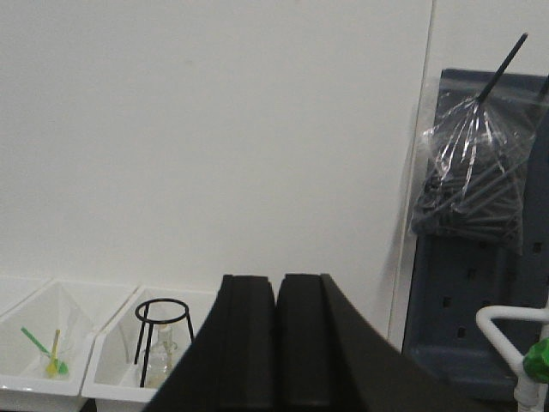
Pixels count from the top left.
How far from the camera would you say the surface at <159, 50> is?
About 71.4 centimetres
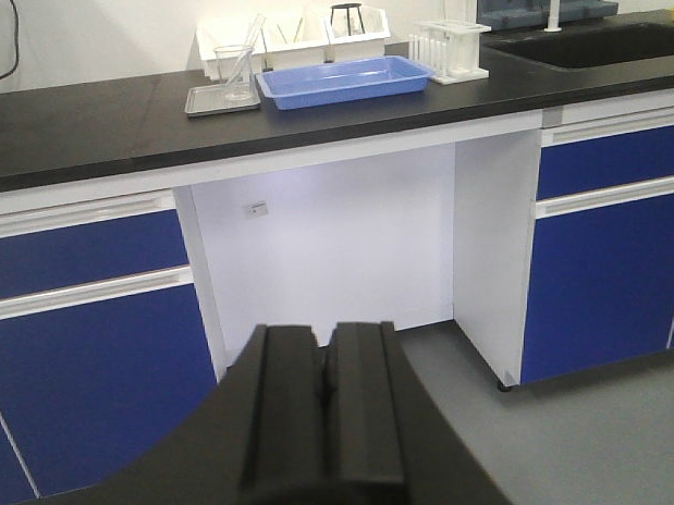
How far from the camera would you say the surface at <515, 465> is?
About 116.6 centimetres
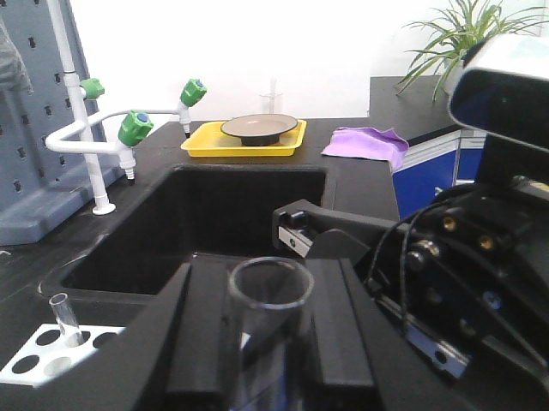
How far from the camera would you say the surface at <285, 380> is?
About 9.6 centimetres
